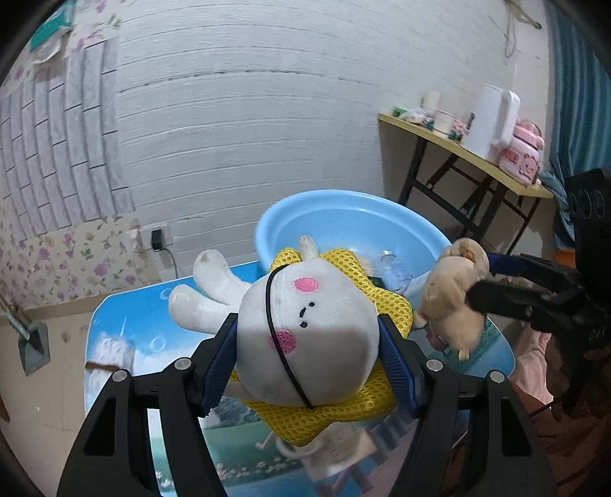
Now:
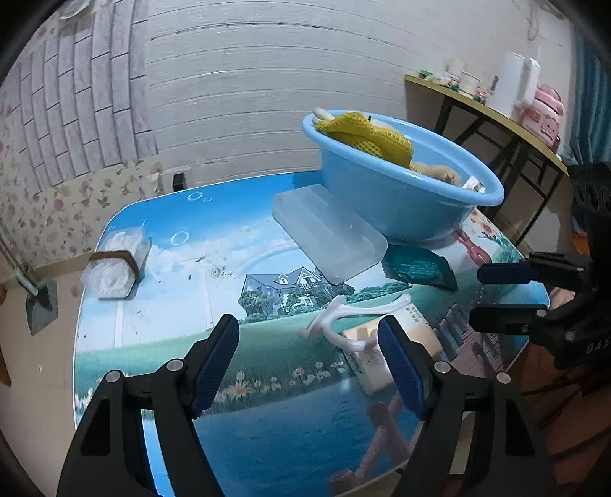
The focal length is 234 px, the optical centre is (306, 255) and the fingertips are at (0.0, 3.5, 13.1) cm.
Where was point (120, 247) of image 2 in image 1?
[108, 356]
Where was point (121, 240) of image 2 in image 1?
[108, 347]
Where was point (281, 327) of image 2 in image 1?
[246, 432]
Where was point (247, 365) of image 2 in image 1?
[224, 459]
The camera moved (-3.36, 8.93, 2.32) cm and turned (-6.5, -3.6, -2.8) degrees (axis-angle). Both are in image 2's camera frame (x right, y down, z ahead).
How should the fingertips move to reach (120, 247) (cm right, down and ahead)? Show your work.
Same point in image 1: (108, 356)
Lens distortion: too large to triangulate
Depth ≈ 17.4 cm
Right of the camera ≈ -18.1 cm
Down from the camera ≈ -0.8 cm
Offset = (right, down, depth) − fingertips = (-18.1, -0.8, 17.4) − (0.0, 3.5, 13.1) = (-18.1, -4.3, 4.3) cm
Would the fingertips close on that exact spot? no
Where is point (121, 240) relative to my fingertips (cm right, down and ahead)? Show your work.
Same point in image 1: (108, 347)
Lens distortion: too large to triangulate
Depth ≈ 18.1 cm
Right of the camera ≈ -18.7 cm
Down from the camera ≈ -1.5 cm
Offset = (right, down, depth) − fingertips = (-18.7, -1.5, 18.1) − (0.0, 3.5, 13.1) = (-18.7, -5.0, 5.0) cm
Would the fingertips close on that exact spot? no
